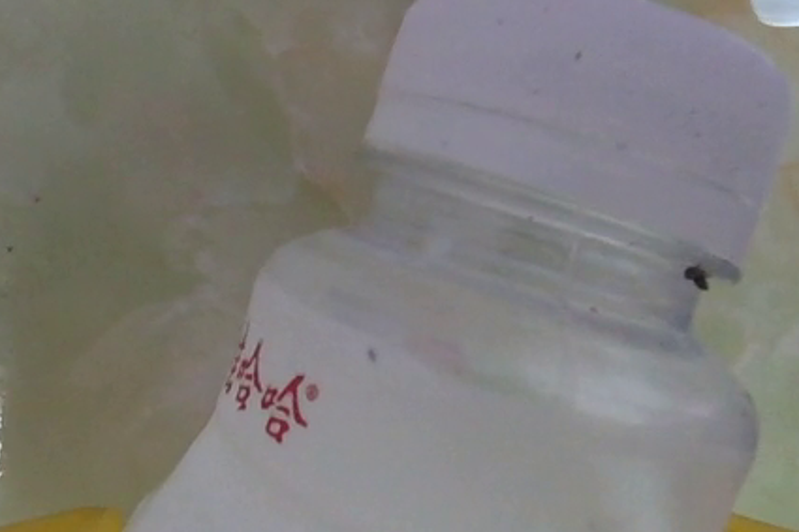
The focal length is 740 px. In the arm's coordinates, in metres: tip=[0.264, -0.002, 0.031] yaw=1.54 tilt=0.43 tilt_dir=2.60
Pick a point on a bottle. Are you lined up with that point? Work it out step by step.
Bottle: at (446, 502)
Spot straight below the gripper: (382, 497)
Error right in the image ≈ 0.000 m
Error up in the image ≈ 0.013 m
Image right, in the arm's axes = (cos(yaw), sin(yaw)) = (cos(1.54), sin(1.54)) = (0.031, 1.000)
Image up, in the arm's axes = (-sin(yaw), cos(yaw)) = (-1.000, 0.031)
Move = error right · image right + error up · image up = 0.000 · (0.031, 1.000) + 0.013 · (-1.000, 0.031) = (-0.013, 0.000) m
Goal = tip + move = (0.264, -0.002) + (-0.013, 0.000) = (0.251, -0.002) m
Distance to move = √((-0.013)² + 0.000²) = 0.013 m
Lined up (within 0.02 m)? 0.013 < 0.02, so yes
